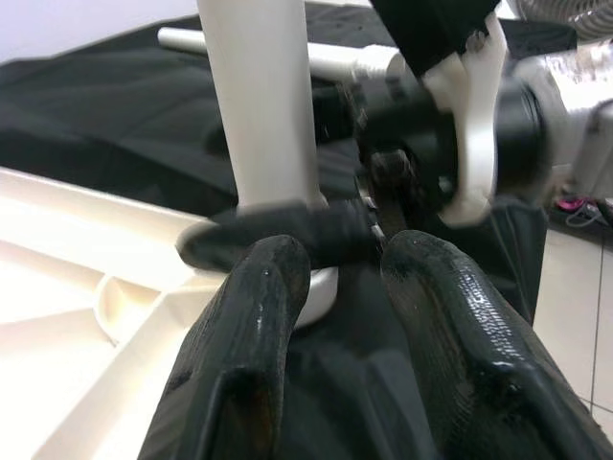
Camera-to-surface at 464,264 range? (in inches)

2.8 inches from the camera.

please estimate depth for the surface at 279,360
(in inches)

Estimated at 2.5 inches.

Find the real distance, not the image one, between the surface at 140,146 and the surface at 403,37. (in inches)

About 10.1 inches apart.

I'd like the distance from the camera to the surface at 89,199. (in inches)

About 8.9 inches from the camera.

